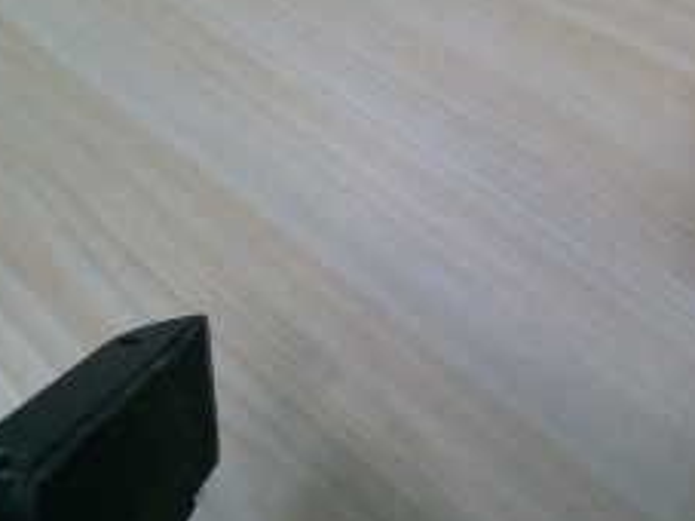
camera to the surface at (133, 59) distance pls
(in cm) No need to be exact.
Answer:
17cm
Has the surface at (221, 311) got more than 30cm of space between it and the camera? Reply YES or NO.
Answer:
NO
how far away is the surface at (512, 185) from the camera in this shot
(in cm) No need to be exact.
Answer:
13cm
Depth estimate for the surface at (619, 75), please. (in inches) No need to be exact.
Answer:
5in
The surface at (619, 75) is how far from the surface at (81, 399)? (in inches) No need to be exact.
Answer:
5in
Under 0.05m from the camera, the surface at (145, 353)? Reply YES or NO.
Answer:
NO
